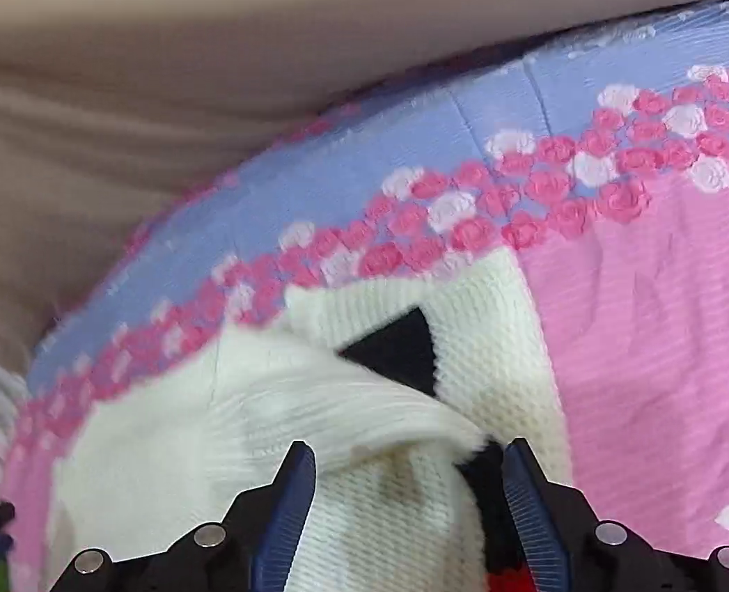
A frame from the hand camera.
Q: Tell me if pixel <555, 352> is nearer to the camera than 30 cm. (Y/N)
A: Y
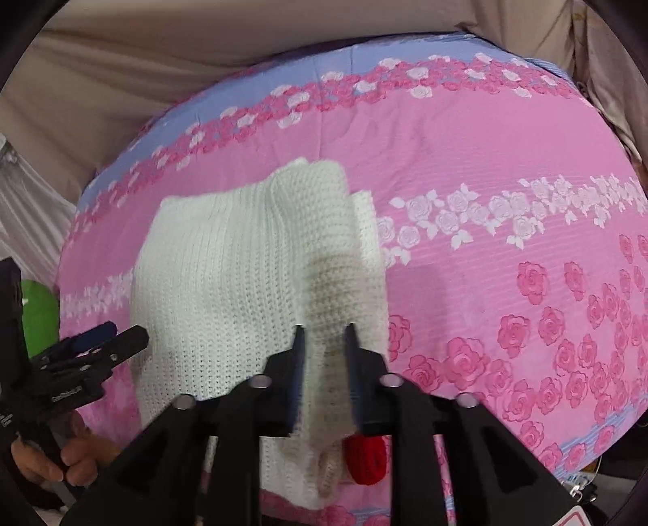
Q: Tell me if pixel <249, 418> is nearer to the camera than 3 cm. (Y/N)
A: N
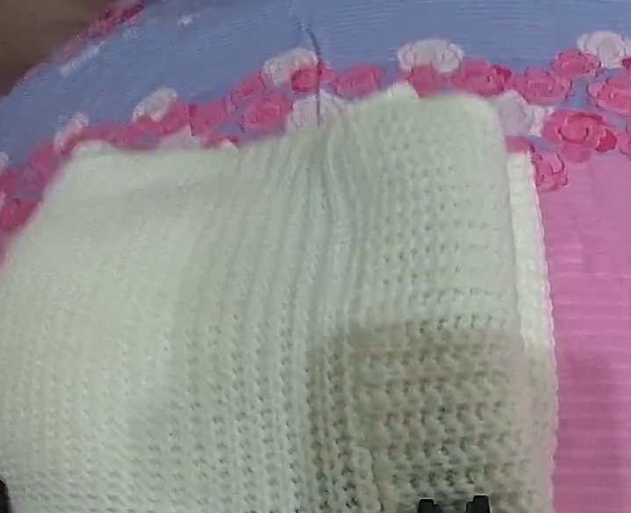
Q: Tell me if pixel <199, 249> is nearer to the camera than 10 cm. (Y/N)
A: N
